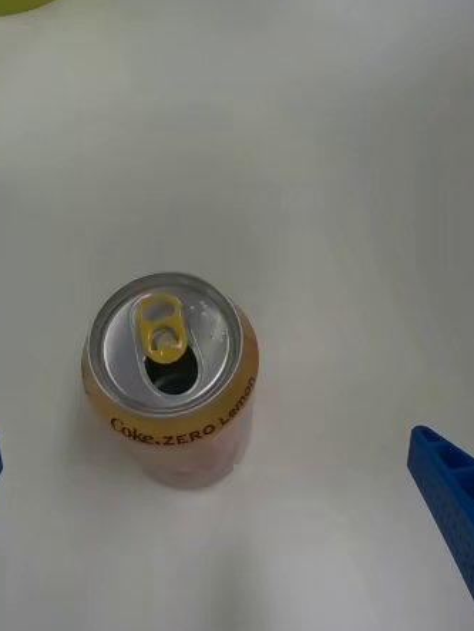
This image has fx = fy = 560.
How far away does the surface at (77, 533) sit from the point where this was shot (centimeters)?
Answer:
Approximately 28.8 cm
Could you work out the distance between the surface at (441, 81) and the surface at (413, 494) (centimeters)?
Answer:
Approximately 30.7 cm
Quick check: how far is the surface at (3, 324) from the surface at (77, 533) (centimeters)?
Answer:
Approximately 13.3 cm
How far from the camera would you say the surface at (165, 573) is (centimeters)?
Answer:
Approximately 28.1 cm
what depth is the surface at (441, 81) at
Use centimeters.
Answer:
Approximately 42.5 cm
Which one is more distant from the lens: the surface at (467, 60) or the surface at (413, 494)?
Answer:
The surface at (467, 60)
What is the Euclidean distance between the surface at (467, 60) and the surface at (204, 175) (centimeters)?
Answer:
Approximately 23.3 cm
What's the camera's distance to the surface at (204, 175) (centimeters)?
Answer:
Approximately 38.6 cm
